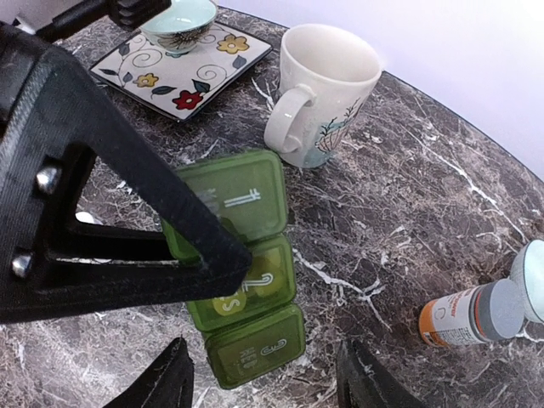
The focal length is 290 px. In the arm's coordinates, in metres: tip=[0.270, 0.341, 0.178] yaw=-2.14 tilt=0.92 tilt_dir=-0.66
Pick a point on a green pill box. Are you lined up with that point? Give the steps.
Green pill box: at (246, 352)
Spot straight below the gripper: (262, 351)
Error right in the picture ≈ -0.006 m
Error up in the picture ≈ 0.001 m
Picture right, in the arm's axes = (cos(yaw), sin(yaw)) = (cos(-2.14), sin(-2.14)) = (-0.539, -0.842)
Picture up, in the arm's axes = (-sin(yaw), cos(yaw)) = (0.842, -0.539)
Move = error right × picture right + error up × picture up = -0.006 × (-0.539, -0.842) + 0.001 × (0.842, -0.539) = (0.004, 0.005) m
New position = tip + move = (0.270, 0.341) + (0.004, 0.005) = (0.274, 0.346) m
Length of the move = √(0.004² + 0.005²) = 0.006 m
Lined up (within 0.02 m)? 0.006 < 0.02, so yes
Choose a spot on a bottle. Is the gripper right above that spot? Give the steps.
Bottle: at (484, 314)
Spot straight below the gripper: (262, 351)
Error right in the picture ≈ 0.182 m
Error up in the picture ≈ 0.006 m
Picture right, in the arm's axes = (cos(yaw), sin(yaw)) = (cos(-2.14), sin(-2.14)) = (-0.539, -0.842)
Picture up, in the arm's axes = (-sin(yaw), cos(yaw)) = (0.842, -0.539)
Move = error right × picture right + error up × picture up = 0.182 × (-0.539, -0.842) + 0.006 × (0.842, -0.539) = (-0.093, -0.156) m
New position = tip + move = (0.270, 0.341) + (-0.093, -0.156) = (0.177, 0.185) m
Length of the move = √((-0.093)² + (-0.156)²) = 0.182 m
Lined up (within 0.02 m)? 0.182 ≥ 0.02, so no
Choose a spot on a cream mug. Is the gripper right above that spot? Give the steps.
Cream mug: at (329, 68)
Spot straight below the gripper: (262, 351)
Error right in the picture ≈ 0.075 m
Error up in the picture ≈ 0.254 m
Picture right, in the arm's axes = (cos(yaw), sin(yaw)) = (cos(-2.14), sin(-2.14)) = (-0.539, -0.842)
Picture up, in the arm's axes = (-sin(yaw), cos(yaw)) = (0.842, -0.539)
Move = error right × picture right + error up × picture up = 0.075 × (-0.539, -0.842) + 0.254 × (0.842, -0.539) = (0.173, -0.200) m
New position = tip + move = (0.270, 0.341) + (0.173, -0.200) = (0.443, 0.141) m
Length of the move = √(0.173² + (-0.200)²) = 0.264 m
Lined up (within 0.02 m)? 0.264 ≥ 0.02, so no
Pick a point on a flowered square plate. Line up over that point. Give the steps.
Flowered square plate: at (174, 84)
Spot straight below the gripper: (262, 351)
Error right in the picture ≈ -0.105 m
Error up in the picture ≈ 0.312 m
Picture right, in the arm's axes = (cos(yaw), sin(yaw)) = (cos(-2.14), sin(-2.14)) = (-0.539, -0.842)
Picture up, in the arm's axes = (-sin(yaw), cos(yaw)) = (0.842, -0.539)
Move = error right × picture right + error up × picture up = -0.105 × (-0.539, -0.842) + 0.312 × (0.842, -0.539) = (0.319, -0.080) m
New position = tip + move = (0.270, 0.341) + (0.319, -0.080) = (0.589, 0.261) m
Length of the move = √(0.319² + (-0.080)²) = 0.329 m
Lined up already (within 0.02 m)? 0.329 ≥ 0.02, so no
